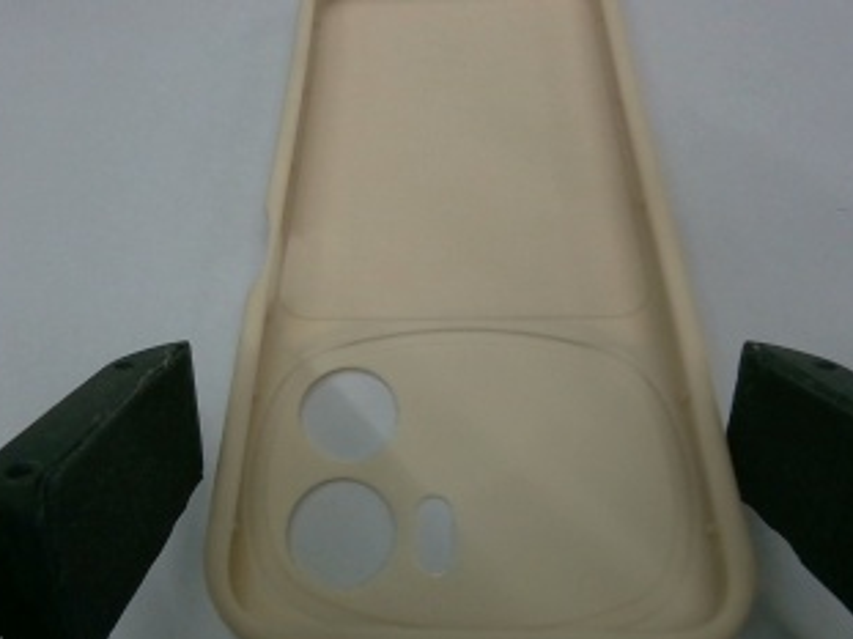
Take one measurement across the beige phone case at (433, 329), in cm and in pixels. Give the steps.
Actual size ≈ 7.7 cm
Edges: (245, 329), (698, 329)
Size in pixels = 698 − 245 = 453 px
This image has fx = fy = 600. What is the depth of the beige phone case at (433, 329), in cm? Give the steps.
Depth = focal length × actual size ÷ size in pixels = 600 × 7.7 ÷ 453 = 10.2 cm
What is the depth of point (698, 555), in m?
0.086
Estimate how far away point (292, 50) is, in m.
0.164
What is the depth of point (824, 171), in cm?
13.2
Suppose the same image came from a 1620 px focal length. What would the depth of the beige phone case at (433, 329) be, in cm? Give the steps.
Depth = focal length × actual size ÷ size in pixels = 1620 × 7.7 ÷ 453 = 27.5 cm
